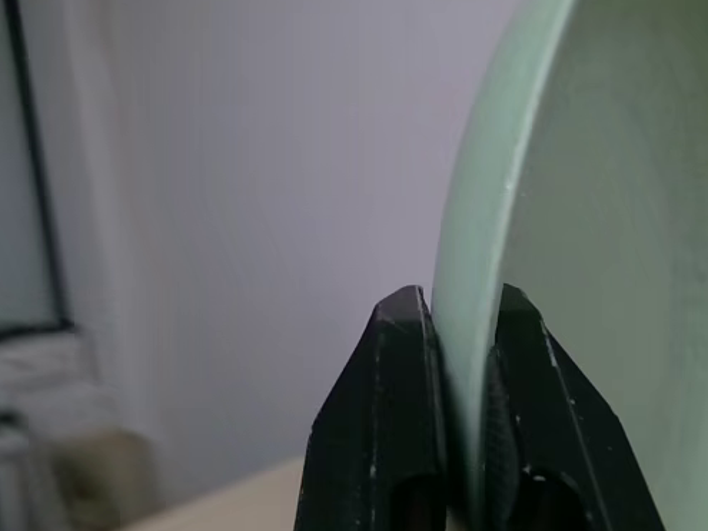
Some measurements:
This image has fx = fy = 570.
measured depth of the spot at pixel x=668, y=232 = 17 cm
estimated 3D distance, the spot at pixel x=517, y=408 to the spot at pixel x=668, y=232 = 13 cm
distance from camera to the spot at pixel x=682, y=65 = 14 cm
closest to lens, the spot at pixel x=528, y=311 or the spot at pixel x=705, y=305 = the spot at pixel x=528, y=311
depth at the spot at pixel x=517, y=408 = 6 cm
